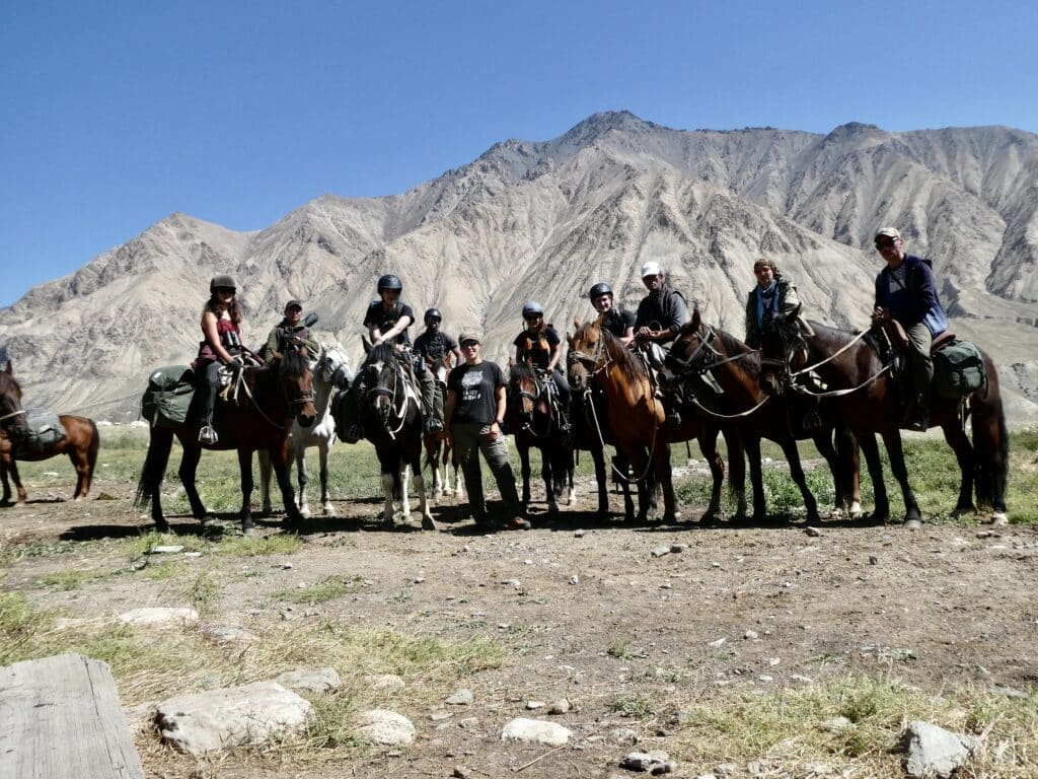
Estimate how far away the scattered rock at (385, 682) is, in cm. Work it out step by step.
Endpoints: (365, 683), (405, 683)
True size ≈ 23.6 cm
Apparent size = 405 - 365 = 40 px
Focal length ≈ 760 px
Depth = focal length * true size / apparent size = 760 * 23.6 / 40 = 448.4 cm
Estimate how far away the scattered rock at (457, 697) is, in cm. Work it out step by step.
Endpoints: (445, 699), (473, 699)
True size ≈ 16.3 cm
Apparent size = 473 - 445 = 28 px
Depth = focal length * true size / apparent size = 760 * 16.3 / 28 = 442.4 cm
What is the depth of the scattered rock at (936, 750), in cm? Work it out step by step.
Endpoints: (906, 745), (976, 745)
True size ≈ 29.2 cm
Apparent size = 976 - 906 = 70 px
Depth = focal length * true size / apparent size = 760 * 29.2 / 70 = 317.0 cm
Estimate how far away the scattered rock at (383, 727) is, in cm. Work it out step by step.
Endpoints: (357, 727), (416, 732)
True size ≈ 30.5 cm
Apparent size = sqrt((416 - 357)^2 + (732 - 727)^2) = 59 px
Depth = focal length * true size / apparent size = 760 * 30.5 / 59 = 392.9 cm
